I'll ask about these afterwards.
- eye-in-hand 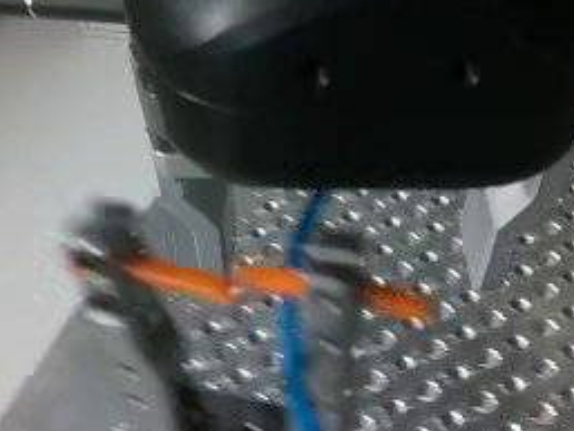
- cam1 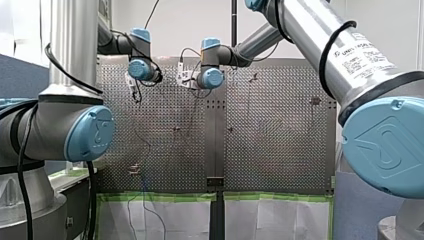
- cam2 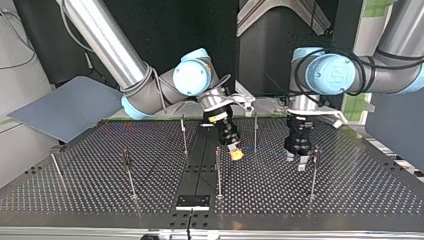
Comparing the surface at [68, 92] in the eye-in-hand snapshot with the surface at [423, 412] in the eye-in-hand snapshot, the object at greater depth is the surface at [68, 92] in the eye-in-hand snapshot.
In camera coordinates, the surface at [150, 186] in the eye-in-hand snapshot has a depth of 1.5 metres.
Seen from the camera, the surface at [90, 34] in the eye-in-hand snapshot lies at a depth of 2.1 metres.
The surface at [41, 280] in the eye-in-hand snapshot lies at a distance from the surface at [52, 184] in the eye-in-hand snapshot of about 0.3 metres.
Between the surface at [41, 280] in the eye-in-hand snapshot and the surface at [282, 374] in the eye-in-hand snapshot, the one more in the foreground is the surface at [282, 374] in the eye-in-hand snapshot.
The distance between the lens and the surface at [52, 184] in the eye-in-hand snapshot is 1.6 metres.
